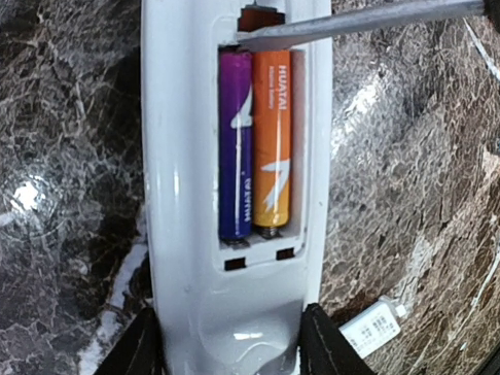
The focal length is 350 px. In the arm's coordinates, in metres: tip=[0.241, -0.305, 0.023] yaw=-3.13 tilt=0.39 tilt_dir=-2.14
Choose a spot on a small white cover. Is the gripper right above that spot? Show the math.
Small white cover: at (370, 328)
Going straight down, the gripper lands at: (231, 322)
Offset right in the image: about 0.056 m
Offset up in the image: about -0.022 m
Image right, in the arm's axes = (cos(yaw), sin(yaw)) = (cos(-3.13), sin(-3.13)) = (-1.000, -0.012)
Image up, in the arm's axes = (-sin(yaw), cos(yaw)) = (0.012, -1.000)
Move = offset right * image right + offset up * image up = 0.056 * (-1.000, -0.012) + (-0.022) * (0.012, -1.000) = (-0.056, 0.021) m
Target = tip + move = (0.241, -0.305) + (-0.056, 0.021) = (0.185, -0.284) m
Distance to move = sqrt((-0.056)^2 + 0.021^2) = 0.060 m
Lined up (within 0.02 m)? 0.060 >= 0.02, so no
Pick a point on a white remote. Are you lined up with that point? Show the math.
White remote: at (181, 145)
Going straight down, the gripper lands at: (231, 322)
Offset right in the image: about -0.012 m
Offset up in the image: about 0.053 m
Image right, in the arm's axes = (cos(yaw), sin(yaw)) = (cos(-3.13), sin(-3.13)) = (-1.000, -0.012)
Image up, in the arm's axes = (-sin(yaw), cos(yaw)) = (0.012, -1.000)
Move = offset right * image right + offset up * image up = -0.012 * (-1.000, -0.012) + 0.053 * (0.012, -1.000) = (0.013, -0.053) m
Target = tip + move = (0.241, -0.305) + (0.013, -0.053) = (0.254, -0.358) m
Distance to move = sqrt(0.013^2 + (-0.053)^2) = 0.055 m
Lined up (within 0.02 m)? 0.055 >= 0.02, so no
